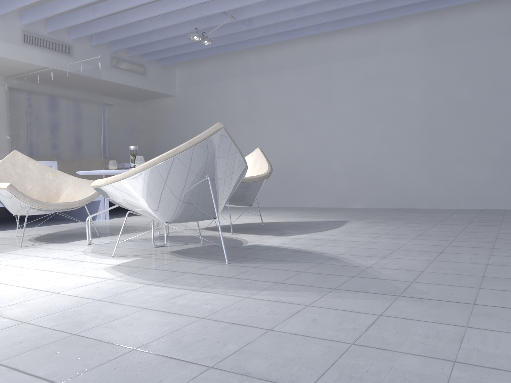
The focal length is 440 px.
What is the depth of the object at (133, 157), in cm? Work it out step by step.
Endpoints: (133, 145), (133, 167)
Physical size ~ 16.3 cm
Size in the image = 167 - 145 = 22 px
Depth = focal length * physical size / size in the image = 440 * 16.3 / 22 = 326.0 cm
